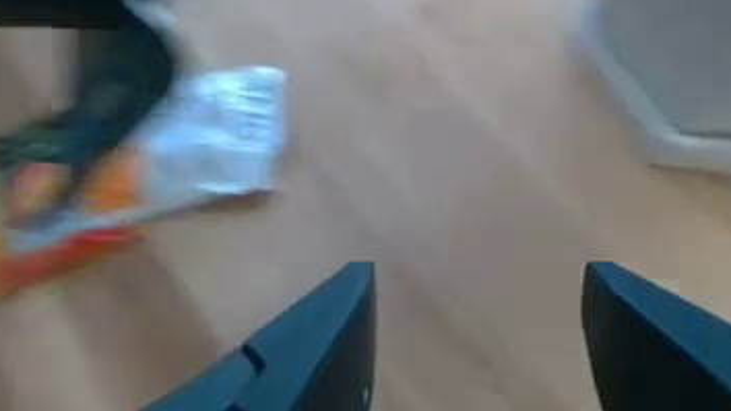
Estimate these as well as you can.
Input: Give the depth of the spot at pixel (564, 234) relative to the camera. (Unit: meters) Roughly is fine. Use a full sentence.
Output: The distance between the lens and the spot at pixel (564, 234) is 0.24m.
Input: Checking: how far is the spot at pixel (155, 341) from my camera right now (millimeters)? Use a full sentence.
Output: Relative to the camera, the spot at pixel (155, 341) sits at a depth of 254mm.
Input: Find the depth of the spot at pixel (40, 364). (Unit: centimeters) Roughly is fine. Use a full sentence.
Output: The depth of the spot at pixel (40, 364) is 26cm.
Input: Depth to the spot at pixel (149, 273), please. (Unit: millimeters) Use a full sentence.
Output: The range from the camera to the spot at pixel (149, 273) is 266mm.
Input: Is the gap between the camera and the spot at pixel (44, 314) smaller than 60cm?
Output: yes
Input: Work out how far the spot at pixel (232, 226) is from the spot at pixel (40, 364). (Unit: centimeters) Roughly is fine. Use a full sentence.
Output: The spot at pixel (232, 226) and the spot at pixel (40, 364) are 8cm apart.
